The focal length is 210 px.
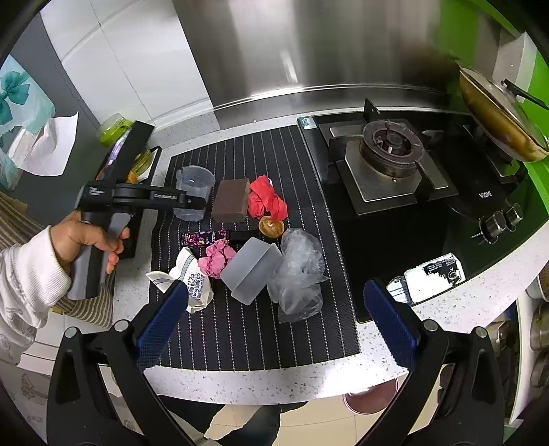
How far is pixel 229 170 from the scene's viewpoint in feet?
1.27

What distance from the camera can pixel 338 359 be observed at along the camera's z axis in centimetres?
21.1

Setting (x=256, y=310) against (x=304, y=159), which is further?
(x=304, y=159)

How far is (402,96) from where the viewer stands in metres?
0.40

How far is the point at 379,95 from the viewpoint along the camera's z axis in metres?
0.40

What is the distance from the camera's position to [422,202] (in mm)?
266

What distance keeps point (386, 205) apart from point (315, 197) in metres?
0.11

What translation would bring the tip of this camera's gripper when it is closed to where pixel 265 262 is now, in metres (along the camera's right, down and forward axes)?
(-0.011, 0.009, 0.115)

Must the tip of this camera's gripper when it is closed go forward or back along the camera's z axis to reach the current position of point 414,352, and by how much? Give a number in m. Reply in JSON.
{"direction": "back", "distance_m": 0.074}

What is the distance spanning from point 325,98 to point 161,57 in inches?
14.39

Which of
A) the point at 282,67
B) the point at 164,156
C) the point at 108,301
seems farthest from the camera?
the point at 164,156

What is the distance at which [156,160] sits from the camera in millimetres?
450

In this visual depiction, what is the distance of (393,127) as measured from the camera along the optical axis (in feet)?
1.05

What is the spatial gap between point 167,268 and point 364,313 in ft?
0.97

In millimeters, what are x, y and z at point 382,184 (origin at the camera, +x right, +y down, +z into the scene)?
(170, -61, 298)

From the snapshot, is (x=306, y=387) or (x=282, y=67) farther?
(x=282, y=67)

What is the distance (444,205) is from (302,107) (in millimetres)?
360

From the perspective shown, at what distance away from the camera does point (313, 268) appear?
0.24 m

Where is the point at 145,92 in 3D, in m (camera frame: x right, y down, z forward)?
(-0.276, -0.283, 0.327)

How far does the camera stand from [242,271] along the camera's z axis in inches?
9.43

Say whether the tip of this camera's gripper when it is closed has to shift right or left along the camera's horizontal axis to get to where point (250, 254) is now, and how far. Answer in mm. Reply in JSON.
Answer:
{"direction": "left", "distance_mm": 29}

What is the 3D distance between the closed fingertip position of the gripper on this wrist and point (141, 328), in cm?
8.4

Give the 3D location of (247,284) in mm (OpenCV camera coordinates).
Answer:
(-31, 72, 242)

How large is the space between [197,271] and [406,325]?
0.26m

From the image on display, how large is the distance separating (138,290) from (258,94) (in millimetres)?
452

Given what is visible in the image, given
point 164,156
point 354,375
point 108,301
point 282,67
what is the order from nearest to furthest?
point 354,375 < point 108,301 < point 282,67 < point 164,156
